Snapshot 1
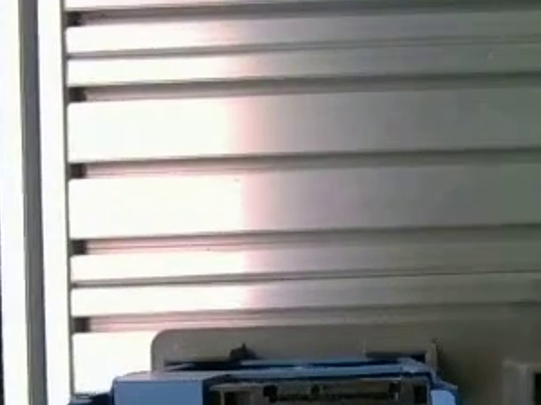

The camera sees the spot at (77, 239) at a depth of 39 centimeters.
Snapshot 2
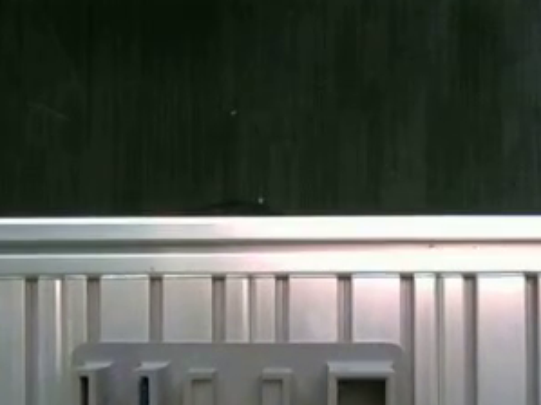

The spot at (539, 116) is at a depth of 126 centimeters.
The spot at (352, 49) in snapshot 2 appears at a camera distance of 130 centimeters.
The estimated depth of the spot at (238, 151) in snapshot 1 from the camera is 38 centimeters.
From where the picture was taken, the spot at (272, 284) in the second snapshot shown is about 45 centimeters away.
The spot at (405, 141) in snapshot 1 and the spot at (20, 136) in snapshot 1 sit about 20 centimeters from each other.
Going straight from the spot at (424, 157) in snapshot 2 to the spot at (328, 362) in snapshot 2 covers 88 centimeters.
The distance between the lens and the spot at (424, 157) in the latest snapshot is 126 centimeters.
